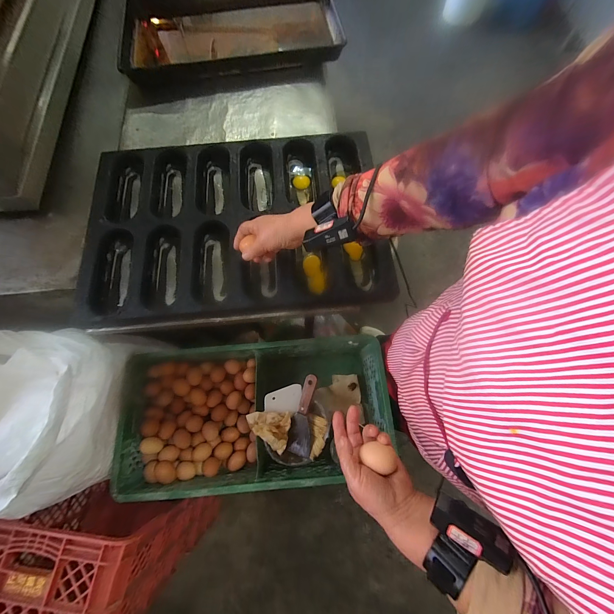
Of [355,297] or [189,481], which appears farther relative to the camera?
[189,481]

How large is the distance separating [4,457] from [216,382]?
0.413 meters

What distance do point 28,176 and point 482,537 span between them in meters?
1.012

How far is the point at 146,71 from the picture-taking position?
705 mm

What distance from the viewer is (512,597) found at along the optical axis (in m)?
0.239

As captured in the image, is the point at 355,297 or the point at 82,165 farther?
the point at 82,165

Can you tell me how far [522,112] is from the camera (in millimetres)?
213

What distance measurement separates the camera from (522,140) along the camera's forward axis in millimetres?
214

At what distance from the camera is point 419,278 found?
4.339ft

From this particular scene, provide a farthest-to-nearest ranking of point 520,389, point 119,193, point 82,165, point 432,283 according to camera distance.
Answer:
point 432,283 → point 82,165 → point 119,193 → point 520,389

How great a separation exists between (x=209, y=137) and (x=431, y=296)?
3.667 ft

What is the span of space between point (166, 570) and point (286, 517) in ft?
1.629

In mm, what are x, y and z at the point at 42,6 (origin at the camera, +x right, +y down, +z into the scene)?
(-774, -880, 782)

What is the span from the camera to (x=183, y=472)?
0.675 metres

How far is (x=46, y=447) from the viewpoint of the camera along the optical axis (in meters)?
0.455

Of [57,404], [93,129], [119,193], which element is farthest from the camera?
[93,129]

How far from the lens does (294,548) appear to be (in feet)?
3.247

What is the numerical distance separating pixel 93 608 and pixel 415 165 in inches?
32.53

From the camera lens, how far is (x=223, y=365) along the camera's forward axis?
790 millimetres

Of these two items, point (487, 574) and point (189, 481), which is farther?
point (189, 481)

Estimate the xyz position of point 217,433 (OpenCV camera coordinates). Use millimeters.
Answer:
(-244, 347, 733)

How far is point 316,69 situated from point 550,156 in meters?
0.826

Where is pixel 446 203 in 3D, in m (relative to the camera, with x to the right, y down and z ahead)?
(0.155, -0.114, 0.296)
